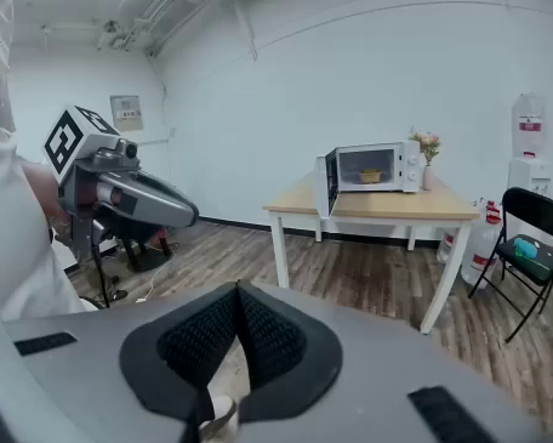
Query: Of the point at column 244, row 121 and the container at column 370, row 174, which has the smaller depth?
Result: The container at column 370, row 174 sits closer.
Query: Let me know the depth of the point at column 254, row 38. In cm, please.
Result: It's 140 cm away.
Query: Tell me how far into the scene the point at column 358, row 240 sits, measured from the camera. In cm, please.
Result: It's 190 cm away.
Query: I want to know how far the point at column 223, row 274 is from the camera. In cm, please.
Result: Looks like 163 cm.
